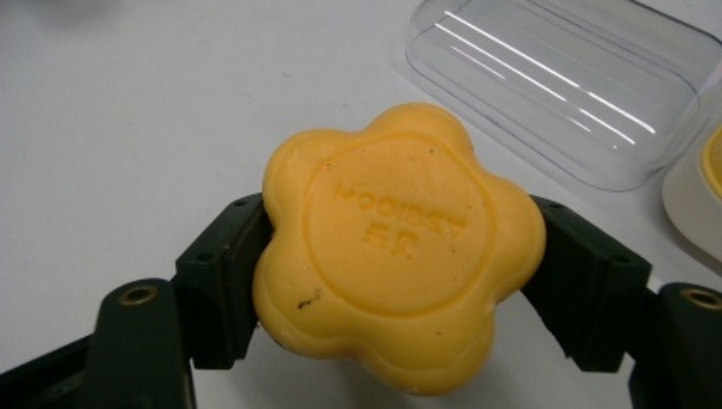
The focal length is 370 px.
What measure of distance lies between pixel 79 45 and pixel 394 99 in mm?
173

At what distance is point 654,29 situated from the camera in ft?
0.673

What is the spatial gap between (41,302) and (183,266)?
0.106 m

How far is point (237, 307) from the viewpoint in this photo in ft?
0.227

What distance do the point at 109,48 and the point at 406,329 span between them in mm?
224

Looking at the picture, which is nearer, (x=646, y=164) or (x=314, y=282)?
(x=314, y=282)

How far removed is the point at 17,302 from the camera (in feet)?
0.421

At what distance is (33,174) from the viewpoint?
156mm

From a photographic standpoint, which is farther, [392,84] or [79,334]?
[392,84]

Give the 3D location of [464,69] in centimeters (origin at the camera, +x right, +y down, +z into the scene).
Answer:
(5.3, -6.9, 18.9)

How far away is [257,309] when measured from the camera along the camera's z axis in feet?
0.227

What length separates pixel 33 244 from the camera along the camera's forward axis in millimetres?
140

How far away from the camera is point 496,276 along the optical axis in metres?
0.064

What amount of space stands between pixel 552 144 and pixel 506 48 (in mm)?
65

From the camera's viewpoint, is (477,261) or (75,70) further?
(75,70)

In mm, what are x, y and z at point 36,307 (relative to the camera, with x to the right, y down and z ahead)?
(-112, 36, 128)

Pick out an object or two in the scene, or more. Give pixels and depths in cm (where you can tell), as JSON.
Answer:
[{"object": "clear lid", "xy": [562, 80]}, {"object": "flower-shaped orange soap", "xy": [395, 247], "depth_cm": 6.4}]

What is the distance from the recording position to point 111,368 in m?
0.049
